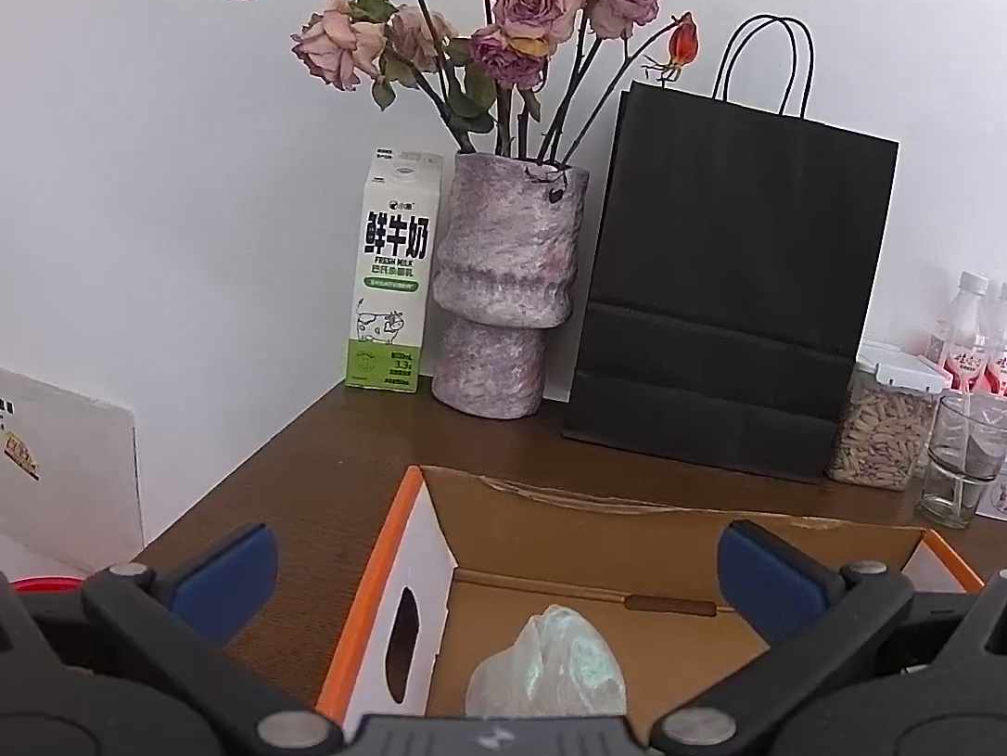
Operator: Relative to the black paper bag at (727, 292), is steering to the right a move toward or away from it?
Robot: toward
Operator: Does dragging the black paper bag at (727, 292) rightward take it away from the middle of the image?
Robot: yes
